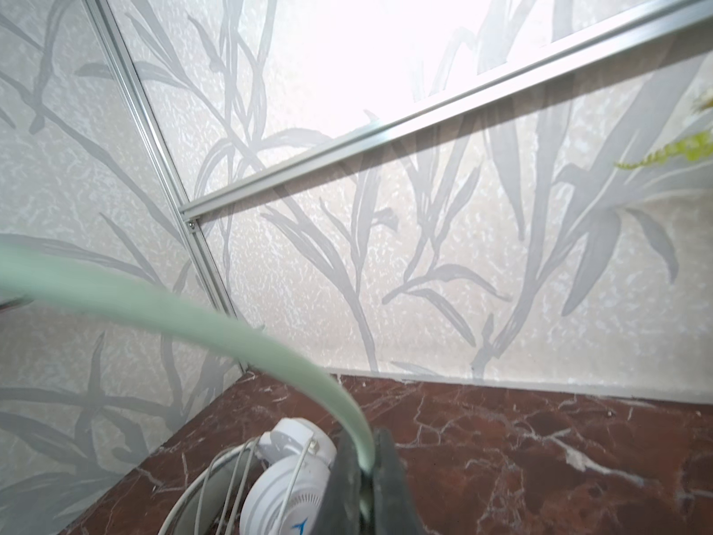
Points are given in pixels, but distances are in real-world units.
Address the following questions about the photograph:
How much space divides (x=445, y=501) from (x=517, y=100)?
441 millimetres

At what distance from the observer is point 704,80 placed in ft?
0.937

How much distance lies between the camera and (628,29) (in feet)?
0.917

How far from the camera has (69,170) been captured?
22.99 inches

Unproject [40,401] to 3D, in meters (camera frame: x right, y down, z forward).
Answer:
(-0.535, 0.213, 0.519)

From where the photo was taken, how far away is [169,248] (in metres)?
0.713

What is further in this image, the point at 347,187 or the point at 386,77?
the point at 347,187

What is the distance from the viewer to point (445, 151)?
1.386 feet

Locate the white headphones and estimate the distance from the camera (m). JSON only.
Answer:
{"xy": [284, 467], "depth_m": 0.304}

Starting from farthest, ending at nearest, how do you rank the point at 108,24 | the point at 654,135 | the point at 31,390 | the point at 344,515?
the point at 108,24 → the point at 31,390 → the point at 654,135 → the point at 344,515

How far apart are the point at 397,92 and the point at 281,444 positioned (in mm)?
468

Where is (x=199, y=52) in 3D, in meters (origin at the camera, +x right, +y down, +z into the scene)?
(-0.291, -0.375, 0.571)

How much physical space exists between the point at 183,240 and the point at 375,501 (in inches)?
31.60

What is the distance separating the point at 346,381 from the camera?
0.586m

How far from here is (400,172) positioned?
0.463m

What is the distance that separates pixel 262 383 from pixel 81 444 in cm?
31.9

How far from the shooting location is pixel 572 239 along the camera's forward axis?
0.382m

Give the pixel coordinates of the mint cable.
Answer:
(178, 309)

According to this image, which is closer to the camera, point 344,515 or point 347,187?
point 344,515
